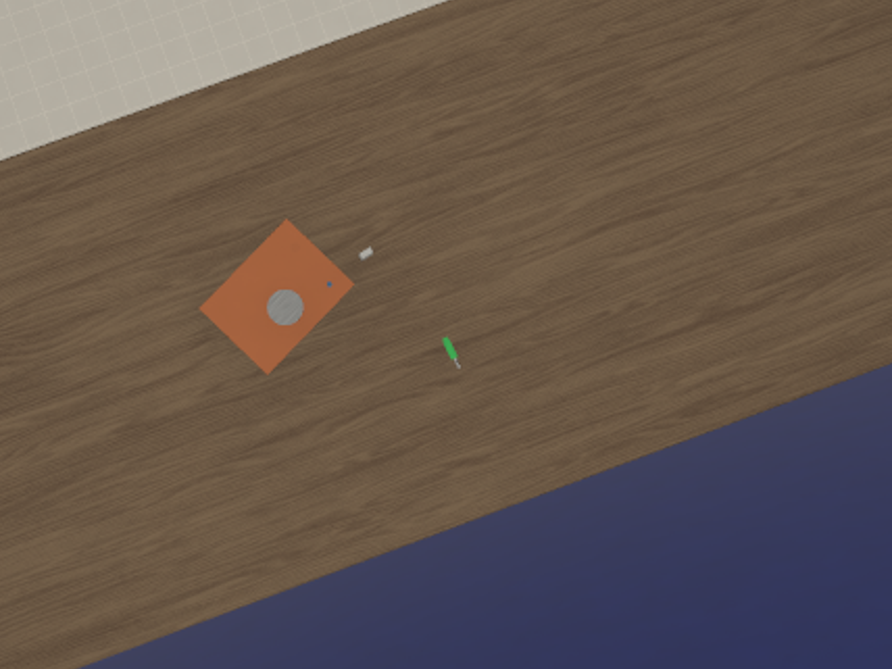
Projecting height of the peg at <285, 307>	0.9 cm
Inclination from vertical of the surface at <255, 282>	90°
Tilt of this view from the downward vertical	6°
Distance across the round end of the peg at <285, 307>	4.5 cm
